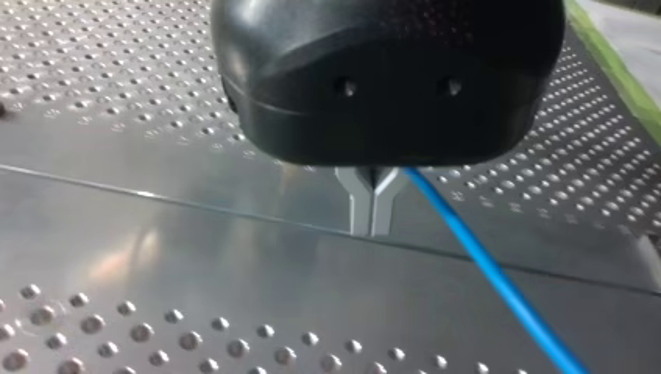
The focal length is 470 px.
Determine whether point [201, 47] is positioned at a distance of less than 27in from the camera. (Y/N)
Y
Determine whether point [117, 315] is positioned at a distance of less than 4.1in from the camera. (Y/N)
N
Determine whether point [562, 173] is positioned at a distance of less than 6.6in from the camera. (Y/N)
N
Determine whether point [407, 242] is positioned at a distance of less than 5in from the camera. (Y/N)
N
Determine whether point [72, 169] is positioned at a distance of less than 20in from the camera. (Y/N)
Y
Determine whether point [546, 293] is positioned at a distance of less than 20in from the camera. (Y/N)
Y
